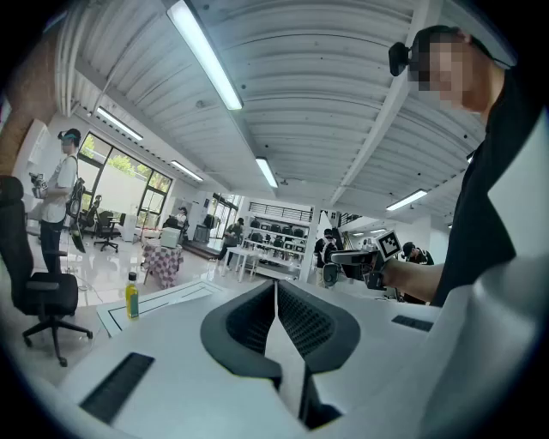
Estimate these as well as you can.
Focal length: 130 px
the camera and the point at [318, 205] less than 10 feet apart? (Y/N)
N.
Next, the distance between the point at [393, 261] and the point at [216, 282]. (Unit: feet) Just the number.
11.0
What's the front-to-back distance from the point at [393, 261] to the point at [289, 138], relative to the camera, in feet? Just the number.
6.1
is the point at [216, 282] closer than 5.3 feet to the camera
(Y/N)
N.
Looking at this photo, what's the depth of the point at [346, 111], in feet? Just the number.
4.2
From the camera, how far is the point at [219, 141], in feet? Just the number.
8.0
